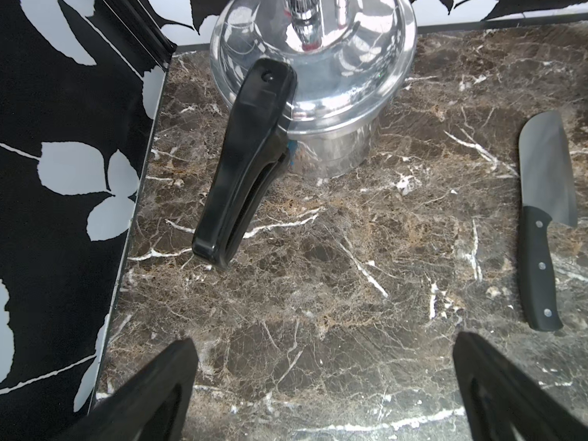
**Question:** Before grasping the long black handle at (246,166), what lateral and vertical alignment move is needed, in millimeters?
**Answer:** You'd go 58 millimetres left and 21 millimetres up.

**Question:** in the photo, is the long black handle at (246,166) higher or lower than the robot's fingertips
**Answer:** The long black handle at (246,166) is higher in the photo.

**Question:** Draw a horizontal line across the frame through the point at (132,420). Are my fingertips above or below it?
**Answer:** In the frame, the fingertips are above the point at (132,420).

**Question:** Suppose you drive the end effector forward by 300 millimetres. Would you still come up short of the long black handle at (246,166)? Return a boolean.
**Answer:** False

